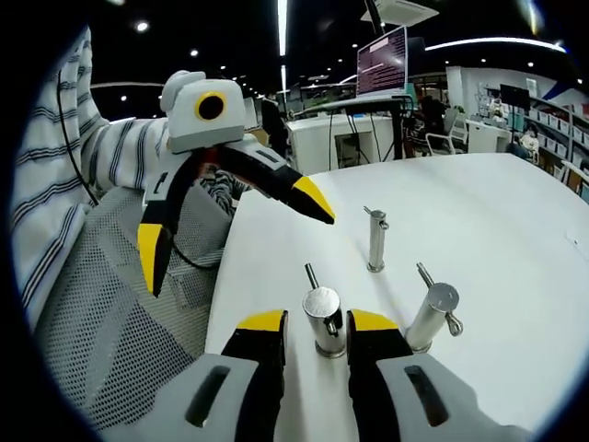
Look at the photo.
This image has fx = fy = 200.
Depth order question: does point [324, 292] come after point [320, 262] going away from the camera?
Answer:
No.
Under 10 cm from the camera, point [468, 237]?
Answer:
No.
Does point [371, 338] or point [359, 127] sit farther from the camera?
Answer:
Point [359, 127].
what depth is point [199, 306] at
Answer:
About 19.8 cm.
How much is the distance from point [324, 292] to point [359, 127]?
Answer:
About 182.8 cm.
